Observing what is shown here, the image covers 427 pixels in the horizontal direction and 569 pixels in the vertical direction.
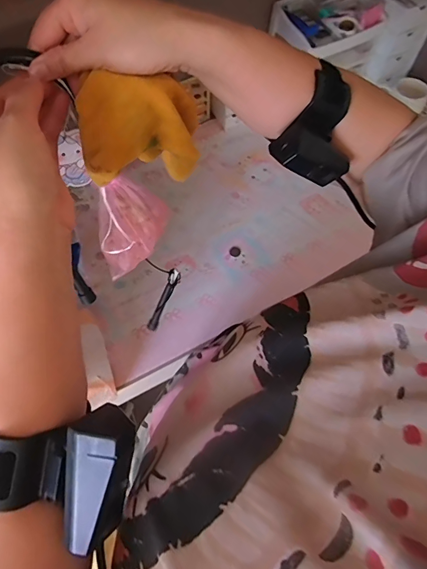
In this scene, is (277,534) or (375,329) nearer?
(277,534)

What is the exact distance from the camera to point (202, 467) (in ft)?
0.820

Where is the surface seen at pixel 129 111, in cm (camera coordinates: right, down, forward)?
(-6.3, -13.1, 27.2)

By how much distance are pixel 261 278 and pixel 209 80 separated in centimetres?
54.7

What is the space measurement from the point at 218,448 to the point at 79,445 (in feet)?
0.267

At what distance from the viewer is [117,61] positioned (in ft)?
0.843

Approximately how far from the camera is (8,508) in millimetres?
220

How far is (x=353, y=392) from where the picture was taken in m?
0.240

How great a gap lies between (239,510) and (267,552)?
0.079ft

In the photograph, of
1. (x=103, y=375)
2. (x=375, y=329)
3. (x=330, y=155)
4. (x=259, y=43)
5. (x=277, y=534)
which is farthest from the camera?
(x=103, y=375)

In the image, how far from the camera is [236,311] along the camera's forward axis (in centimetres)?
78.8

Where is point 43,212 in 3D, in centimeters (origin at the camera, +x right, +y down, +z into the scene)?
(-10.3, -4.5, 22.4)

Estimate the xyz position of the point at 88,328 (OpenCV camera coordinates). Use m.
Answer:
(-0.230, 0.072, 0.713)

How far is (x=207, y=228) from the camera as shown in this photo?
846 millimetres

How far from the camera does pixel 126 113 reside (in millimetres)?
271

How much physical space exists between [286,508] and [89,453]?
4.01 inches

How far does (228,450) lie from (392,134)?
290 mm

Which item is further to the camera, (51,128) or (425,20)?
(425,20)

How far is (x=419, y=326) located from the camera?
23.7cm

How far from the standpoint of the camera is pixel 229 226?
2.801 ft

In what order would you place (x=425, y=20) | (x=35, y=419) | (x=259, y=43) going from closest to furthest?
(x=35, y=419) < (x=259, y=43) < (x=425, y=20)

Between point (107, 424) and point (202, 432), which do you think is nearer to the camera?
point (107, 424)

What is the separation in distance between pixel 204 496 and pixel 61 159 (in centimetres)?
28.4
